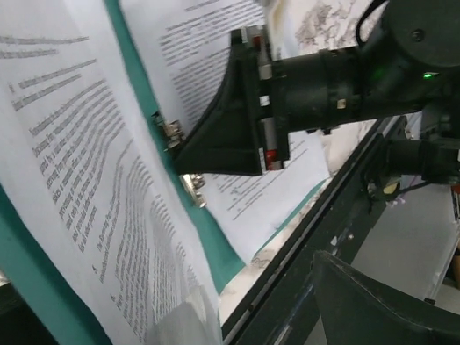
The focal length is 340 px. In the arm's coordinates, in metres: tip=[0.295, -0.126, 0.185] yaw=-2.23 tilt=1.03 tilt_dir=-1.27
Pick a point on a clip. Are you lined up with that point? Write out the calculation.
Clip: at (191, 182)
Where the gripper would land, going straight down: (77, 224)
Gap right in the picture ≈ 0.102 m
Gap up in the picture ≈ 0.033 m
Picture right, in the arm's axes = (cos(yaw), sin(yaw)) = (cos(-2.23), sin(-2.23)) = (-0.612, -0.790)
Picture up, in the arm's axes = (-sin(yaw), cos(yaw)) = (0.790, -0.612)
Move = gap right × picture right + gap up × picture up = 0.102 × (-0.612, -0.790) + 0.033 × (0.790, -0.612) = (-0.036, -0.101) m
New position = tip + move = (0.295, -0.126) + (-0.036, -0.101) = (0.259, -0.227) m
Length of the move = √((-0.036)² + (-0.101)²) = 0.107 m
Lined up (within 0.02 m)? 0.107 ≥ 0.02, so no
